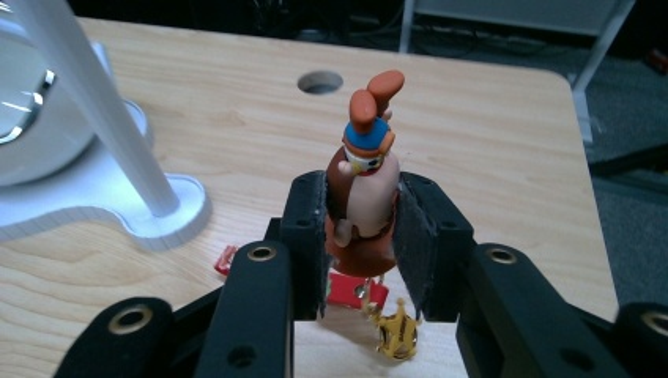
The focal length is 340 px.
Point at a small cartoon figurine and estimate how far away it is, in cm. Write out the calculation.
Pixel: (363, 169)
Edge pixels: (326, 171), (397, 175)
Apparent span = sqrt((397 - 326)^2 + (175 - 171)^2) = 71 px
True span ≈ 2.0 cm
Depth = focal length * true span / apparent span = 340 * 2.0 / 71 = 9.6 cm
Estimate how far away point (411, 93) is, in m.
0.351
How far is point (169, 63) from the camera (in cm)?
41.6
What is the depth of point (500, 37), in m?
1.757
